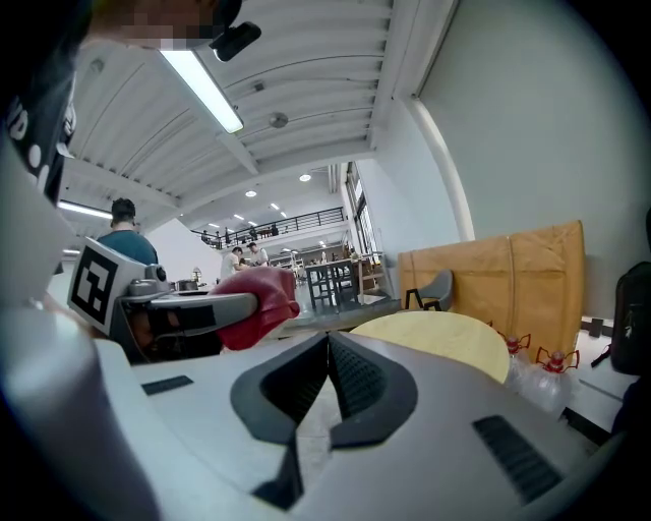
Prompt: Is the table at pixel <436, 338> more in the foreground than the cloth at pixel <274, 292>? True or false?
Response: false

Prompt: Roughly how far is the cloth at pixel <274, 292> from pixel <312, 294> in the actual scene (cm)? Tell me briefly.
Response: Looks like 270 cm.

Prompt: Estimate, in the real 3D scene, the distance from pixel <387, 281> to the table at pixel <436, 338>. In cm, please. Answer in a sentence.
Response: It's about 198 cm.

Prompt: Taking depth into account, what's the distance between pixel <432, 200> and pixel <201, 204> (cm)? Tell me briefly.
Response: approx 367 cm

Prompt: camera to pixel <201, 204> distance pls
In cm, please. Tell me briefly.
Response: Somewhere near 241 cm.

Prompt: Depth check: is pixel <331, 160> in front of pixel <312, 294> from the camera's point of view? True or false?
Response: true

